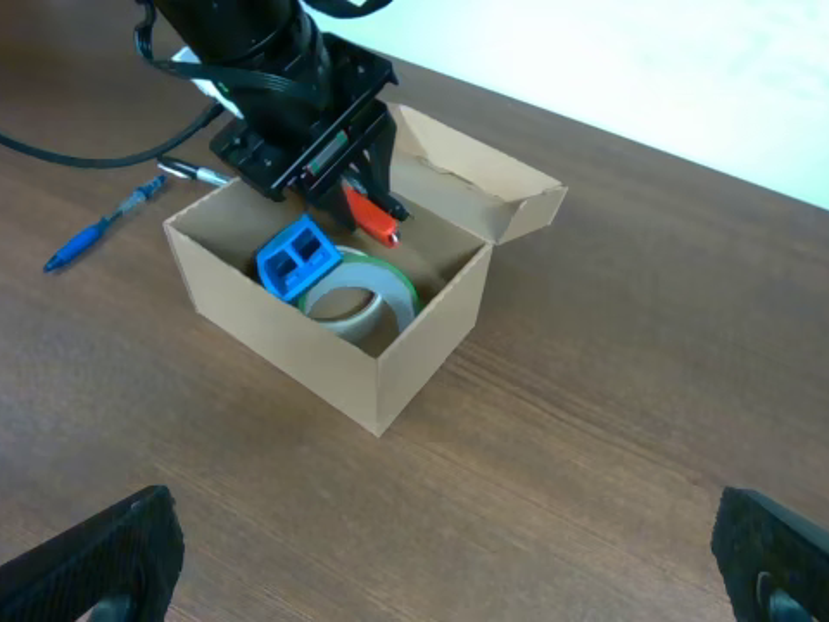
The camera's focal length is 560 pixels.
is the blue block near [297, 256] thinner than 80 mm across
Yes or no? yes
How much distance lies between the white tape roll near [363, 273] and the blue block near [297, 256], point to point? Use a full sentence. The blue block near [297, 256] lies at a distance from the white tape roll near [363, 273] of about 50 mm.
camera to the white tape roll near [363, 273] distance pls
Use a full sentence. The range from the camera to the white tape roll near [363, 273] is 420 mm.
